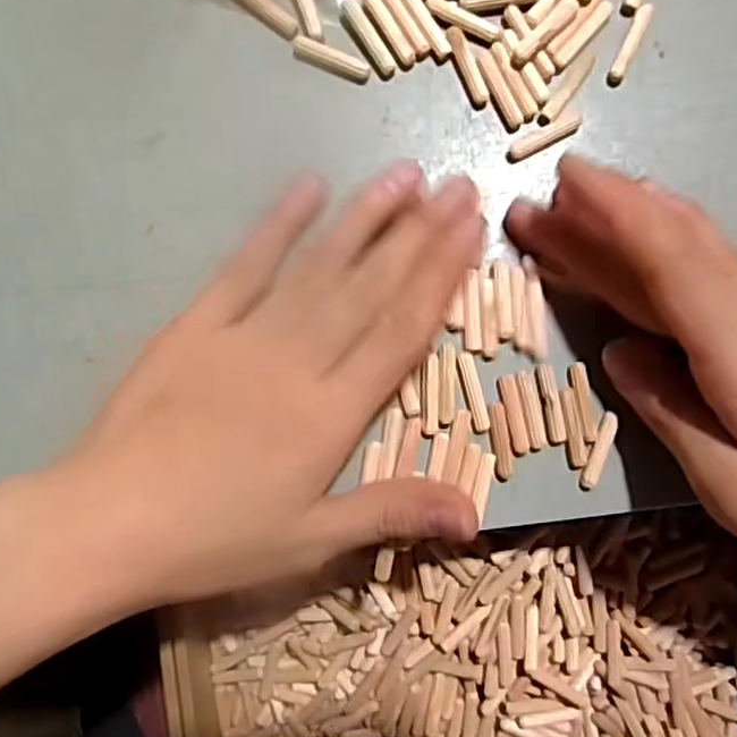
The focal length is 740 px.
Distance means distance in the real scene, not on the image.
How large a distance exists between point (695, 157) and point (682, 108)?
0.019 metres

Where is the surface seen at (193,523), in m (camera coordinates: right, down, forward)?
(-0.056, 0.051, 0.233)

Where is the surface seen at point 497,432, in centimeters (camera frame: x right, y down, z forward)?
(4.8, 2.5, 27.1)

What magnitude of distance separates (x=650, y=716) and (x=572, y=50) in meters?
0.295

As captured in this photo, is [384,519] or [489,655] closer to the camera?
[384,519]

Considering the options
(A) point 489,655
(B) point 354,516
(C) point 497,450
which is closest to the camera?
(B) point 354,516

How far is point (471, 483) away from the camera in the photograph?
0.882 ft

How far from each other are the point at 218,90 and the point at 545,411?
16.9cm

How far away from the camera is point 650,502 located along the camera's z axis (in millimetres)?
266

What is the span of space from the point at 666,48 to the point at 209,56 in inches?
6.69

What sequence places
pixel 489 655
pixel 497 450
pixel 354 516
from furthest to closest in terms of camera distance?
pixel 489 655, pixel 497 450, pixel 354 516

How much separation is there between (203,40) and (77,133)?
5.8 centimetres

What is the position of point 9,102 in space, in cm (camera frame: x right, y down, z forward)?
(-13.2, -9.6, 28.8)

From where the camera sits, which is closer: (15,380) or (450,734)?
(15,380)

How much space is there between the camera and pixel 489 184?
278mm

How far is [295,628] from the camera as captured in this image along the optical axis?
0.341 meters

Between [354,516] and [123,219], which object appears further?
[123,219]

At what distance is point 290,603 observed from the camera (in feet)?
1.115

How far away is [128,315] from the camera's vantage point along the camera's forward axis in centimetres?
27.7

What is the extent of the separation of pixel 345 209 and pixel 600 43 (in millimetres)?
114

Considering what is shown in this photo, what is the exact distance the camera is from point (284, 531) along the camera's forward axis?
23.7cm

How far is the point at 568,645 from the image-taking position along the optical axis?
318 mm

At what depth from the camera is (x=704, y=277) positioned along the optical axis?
219mm
